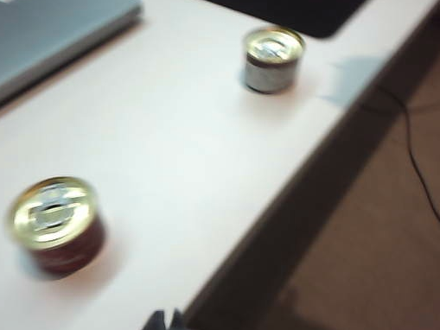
Q: Camera-to-pixel <422, 280> range?
A: about 36.4 inches
Q: If you measured straight from pixel <266, 158> to the closed silver laptop @ <9, 39> with a ruler, what would you get?
A: about 11.3 inches
Q: Determine whether the closed silver laptop @ <9, 39> is positioned at a distance of less than 7 inches from the camera. (yes/no)
A: no
Q: distance camera pixel <92, 218>
A: about 9.4 inches
Q: Of pixel <310, 187> and pixel <435, 104>, which lies nearer to the camera?
A: pixel <310, 187>
